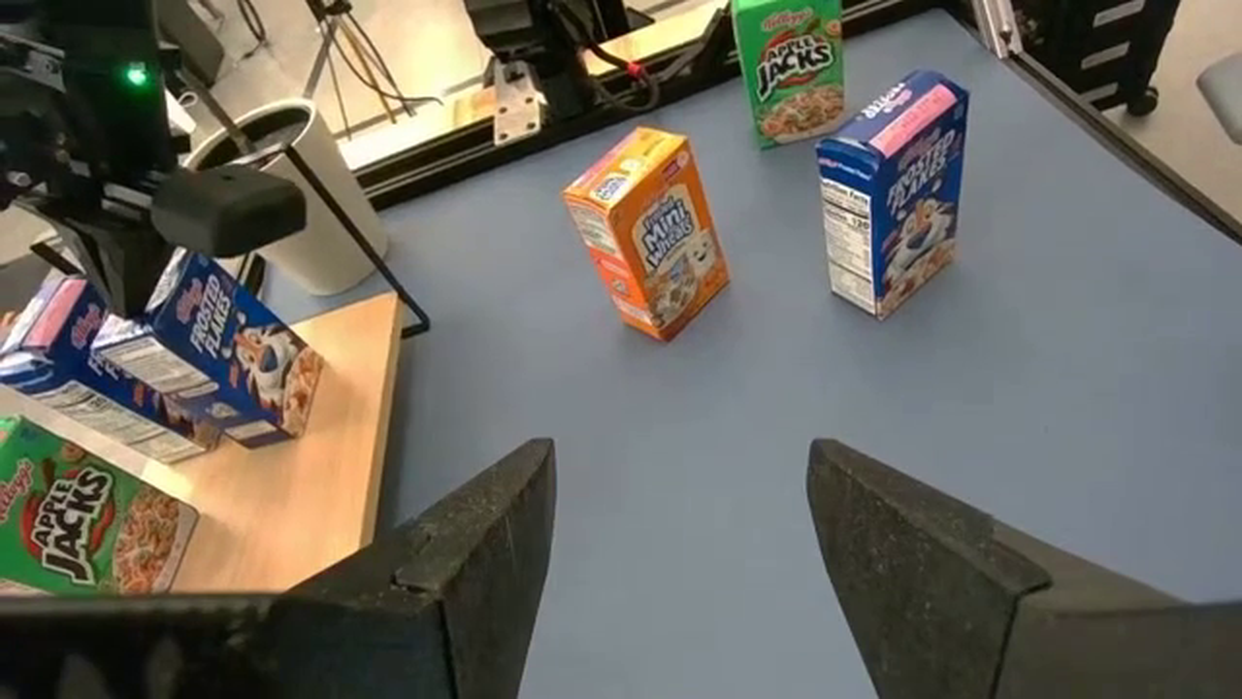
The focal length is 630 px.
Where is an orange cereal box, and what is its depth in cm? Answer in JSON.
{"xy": [635, 200], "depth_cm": 36.0}
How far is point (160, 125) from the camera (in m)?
0.301
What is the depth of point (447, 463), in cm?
43.0
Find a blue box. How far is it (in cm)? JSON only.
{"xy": [895, 154], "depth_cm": 31.1}
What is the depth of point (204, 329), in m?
0.370
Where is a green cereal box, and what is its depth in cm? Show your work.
Location: (786, 30)
Opposite edges: (743, 74), (842, 66)
Apparent size = √((842 - 743)² + (74 - 66)²) = 99 px
Real size ≈ 7.4 cm
Depth = focal length × real size / apparent size = 630 × 7.4 / 99 = 47.1 cm
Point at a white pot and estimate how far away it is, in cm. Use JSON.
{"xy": [317, 255], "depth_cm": 54.5}
